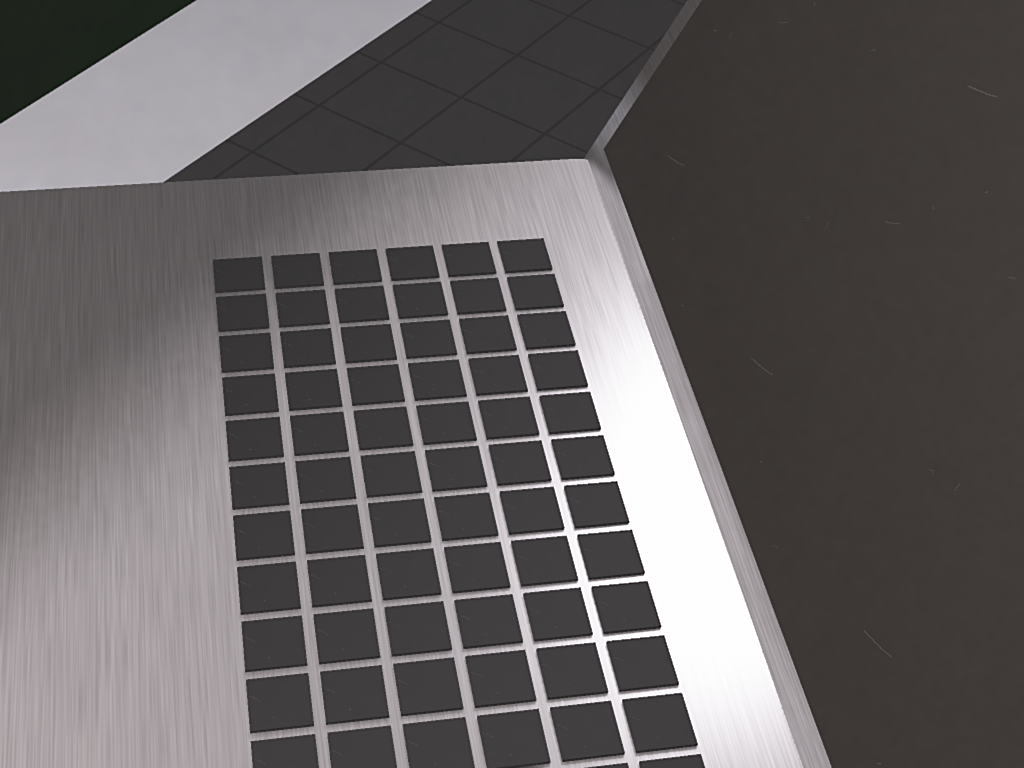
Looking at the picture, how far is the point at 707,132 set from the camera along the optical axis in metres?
0.538

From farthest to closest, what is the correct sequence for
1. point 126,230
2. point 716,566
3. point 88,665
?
point 126,230 > point 716,566 > point 88,665

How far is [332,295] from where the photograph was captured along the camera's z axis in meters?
0.544

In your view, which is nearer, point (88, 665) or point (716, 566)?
point (88, 665)

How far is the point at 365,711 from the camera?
42.5 cm

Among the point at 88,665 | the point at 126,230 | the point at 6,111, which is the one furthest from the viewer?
the point at 6,111

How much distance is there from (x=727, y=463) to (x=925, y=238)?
9.1 centimetres

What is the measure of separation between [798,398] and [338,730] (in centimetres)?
15.3

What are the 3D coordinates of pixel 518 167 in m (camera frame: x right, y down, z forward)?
(0.002, -0.077, 0.601)

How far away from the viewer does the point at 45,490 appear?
475mm

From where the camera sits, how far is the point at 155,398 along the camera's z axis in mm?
504

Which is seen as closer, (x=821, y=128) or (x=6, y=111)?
(x=821, y=128)

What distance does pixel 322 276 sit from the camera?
1.801 feet

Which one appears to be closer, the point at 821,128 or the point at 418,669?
the point at 418,669

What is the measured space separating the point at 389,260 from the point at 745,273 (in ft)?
0.409

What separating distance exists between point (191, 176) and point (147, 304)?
0.086 metres

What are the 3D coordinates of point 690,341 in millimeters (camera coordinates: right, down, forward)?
(55, -13, 516)

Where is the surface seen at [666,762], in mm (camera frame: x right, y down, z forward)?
(39, 95, 420)

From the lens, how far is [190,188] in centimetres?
58.1

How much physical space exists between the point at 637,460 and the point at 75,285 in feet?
0.625

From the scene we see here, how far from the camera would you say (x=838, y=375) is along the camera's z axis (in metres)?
0.448

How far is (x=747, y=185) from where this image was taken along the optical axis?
0.509 metres

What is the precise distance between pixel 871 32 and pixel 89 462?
25.4 centimetres
